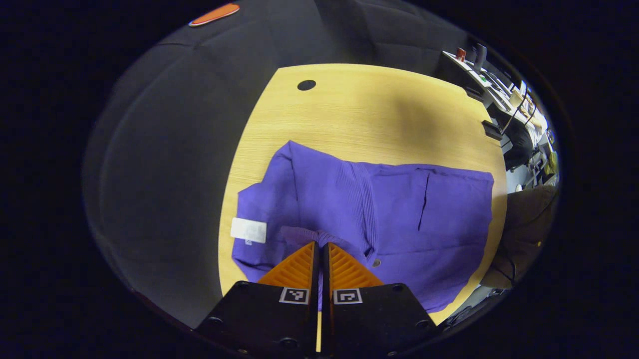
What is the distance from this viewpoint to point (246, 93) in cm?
34.7

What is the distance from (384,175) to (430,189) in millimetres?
110

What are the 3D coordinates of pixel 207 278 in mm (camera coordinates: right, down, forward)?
(-290, 283, 262)

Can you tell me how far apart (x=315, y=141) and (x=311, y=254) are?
29.0 cm

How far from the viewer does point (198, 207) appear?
0.27 m

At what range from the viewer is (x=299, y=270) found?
0.09 metres

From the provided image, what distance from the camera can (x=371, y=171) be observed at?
298 millimetres

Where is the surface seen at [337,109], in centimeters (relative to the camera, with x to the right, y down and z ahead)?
(4.5, -21.0, 36.1)

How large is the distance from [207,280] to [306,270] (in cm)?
39.6

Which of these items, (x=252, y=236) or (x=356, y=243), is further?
(x=252, y=236)

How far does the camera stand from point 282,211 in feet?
1.05

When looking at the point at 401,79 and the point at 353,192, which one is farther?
the point at 401,79

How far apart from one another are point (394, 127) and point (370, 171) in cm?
15.1

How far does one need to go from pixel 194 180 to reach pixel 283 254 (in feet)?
0.84

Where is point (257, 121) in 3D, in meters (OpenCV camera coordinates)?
(-0.173, -0.197, 0.396)

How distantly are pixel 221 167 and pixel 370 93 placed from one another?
1.468ft

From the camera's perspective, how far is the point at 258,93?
0.41 meters

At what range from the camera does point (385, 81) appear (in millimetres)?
361

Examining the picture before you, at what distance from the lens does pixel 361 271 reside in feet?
0.29

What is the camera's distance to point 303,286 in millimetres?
73
